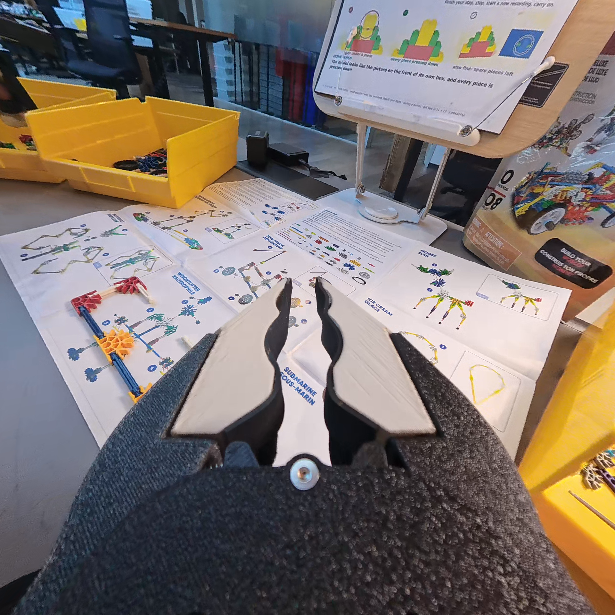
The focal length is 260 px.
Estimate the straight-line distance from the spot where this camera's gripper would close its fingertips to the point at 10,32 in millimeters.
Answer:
691

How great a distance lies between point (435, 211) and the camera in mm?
2088

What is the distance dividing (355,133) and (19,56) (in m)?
6.088

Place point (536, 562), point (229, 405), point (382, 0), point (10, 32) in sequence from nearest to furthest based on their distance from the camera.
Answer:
point (536, 562)
point (229, 405)
point (382, 0)
point (10, 32)

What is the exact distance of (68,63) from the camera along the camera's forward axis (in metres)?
2.695

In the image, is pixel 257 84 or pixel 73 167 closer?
pixel 73 167

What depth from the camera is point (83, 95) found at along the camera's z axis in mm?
559

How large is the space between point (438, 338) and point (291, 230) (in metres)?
0.272

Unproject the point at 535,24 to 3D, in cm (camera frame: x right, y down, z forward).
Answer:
(24.2, -30.0, 27.4)

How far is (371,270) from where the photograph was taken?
36.3cm

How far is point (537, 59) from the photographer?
277 millimetres

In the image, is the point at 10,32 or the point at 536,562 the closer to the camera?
the point at 536,562

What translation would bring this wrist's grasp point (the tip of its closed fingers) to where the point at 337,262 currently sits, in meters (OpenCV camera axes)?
(0.043, -0.050, 0.217)

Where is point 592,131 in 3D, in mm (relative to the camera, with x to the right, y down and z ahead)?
(328, -203, 297)

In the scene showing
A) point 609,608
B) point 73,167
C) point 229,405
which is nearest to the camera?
point 229,405

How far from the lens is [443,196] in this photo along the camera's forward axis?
2597 mm

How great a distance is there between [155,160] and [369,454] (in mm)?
641

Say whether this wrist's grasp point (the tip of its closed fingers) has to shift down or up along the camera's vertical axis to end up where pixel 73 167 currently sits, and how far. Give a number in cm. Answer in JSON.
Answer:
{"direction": "up", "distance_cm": 19.6}

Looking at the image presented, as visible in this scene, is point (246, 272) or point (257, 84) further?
point (257, 84)

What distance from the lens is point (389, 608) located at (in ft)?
0.121

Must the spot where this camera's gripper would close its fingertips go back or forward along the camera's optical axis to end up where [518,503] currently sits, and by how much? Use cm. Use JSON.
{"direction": "back", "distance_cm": 10.2}

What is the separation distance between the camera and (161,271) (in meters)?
0.314

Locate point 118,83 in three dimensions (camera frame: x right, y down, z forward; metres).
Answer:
(-2.008, -2.383, 2.748)

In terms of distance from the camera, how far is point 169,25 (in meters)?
2.344

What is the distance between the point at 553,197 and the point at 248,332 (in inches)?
16.70

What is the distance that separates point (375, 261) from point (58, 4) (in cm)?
589.5

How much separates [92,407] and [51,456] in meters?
0.034
